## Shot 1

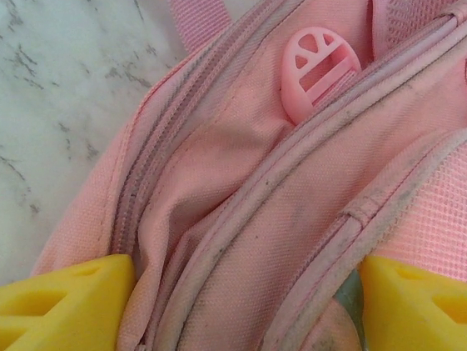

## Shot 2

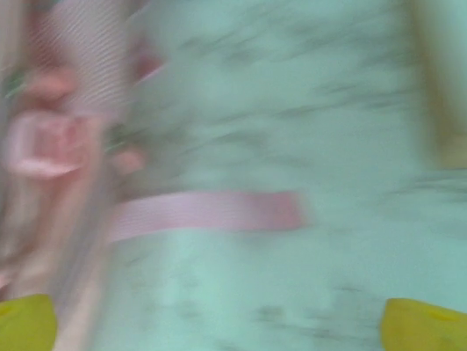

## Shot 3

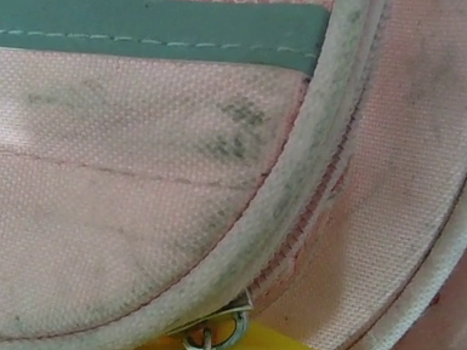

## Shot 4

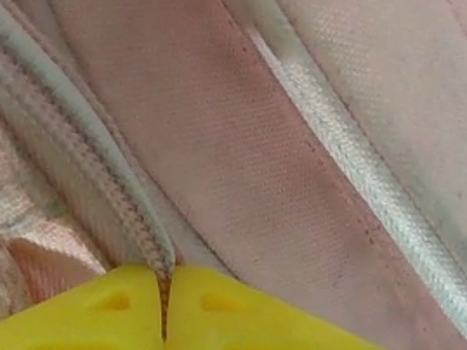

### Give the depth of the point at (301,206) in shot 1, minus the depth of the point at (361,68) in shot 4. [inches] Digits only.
-1.0

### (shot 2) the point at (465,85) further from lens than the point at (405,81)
no

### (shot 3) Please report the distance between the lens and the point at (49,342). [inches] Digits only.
2.8

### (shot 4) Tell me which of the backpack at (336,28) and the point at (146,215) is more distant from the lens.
backpack at (336,28)

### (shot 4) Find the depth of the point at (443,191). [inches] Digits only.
5.0

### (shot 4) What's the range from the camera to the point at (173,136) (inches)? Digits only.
4.6

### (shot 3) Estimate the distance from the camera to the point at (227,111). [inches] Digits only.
2.8

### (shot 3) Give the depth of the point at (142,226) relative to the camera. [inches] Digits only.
2.9

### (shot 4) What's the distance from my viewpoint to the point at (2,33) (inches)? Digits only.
3.0

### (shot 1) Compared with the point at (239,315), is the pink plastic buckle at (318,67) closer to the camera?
no

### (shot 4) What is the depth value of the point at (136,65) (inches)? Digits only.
4.4

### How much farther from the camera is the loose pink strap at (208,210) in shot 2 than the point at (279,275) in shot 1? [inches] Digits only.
6.1

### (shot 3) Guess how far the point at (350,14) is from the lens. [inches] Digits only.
2.7

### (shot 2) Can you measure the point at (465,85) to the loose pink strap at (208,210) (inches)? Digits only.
6.8

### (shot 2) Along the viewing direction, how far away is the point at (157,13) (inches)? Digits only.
11.6

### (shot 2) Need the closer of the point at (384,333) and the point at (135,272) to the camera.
point at (384,333)

